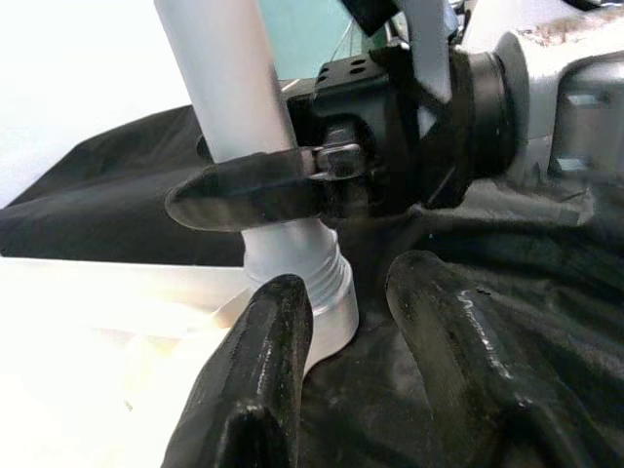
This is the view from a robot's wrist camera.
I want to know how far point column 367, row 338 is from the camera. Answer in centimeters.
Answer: around 20.2 centimeters
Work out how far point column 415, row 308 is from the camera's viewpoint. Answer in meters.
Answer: around 0.084 meters
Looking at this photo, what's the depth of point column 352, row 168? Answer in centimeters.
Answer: around 12.3 centimeters
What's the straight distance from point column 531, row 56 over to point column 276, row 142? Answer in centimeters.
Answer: around 8.7 centimeters
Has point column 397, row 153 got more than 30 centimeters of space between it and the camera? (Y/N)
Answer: N
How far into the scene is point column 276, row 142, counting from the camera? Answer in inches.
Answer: around 5.7 inches
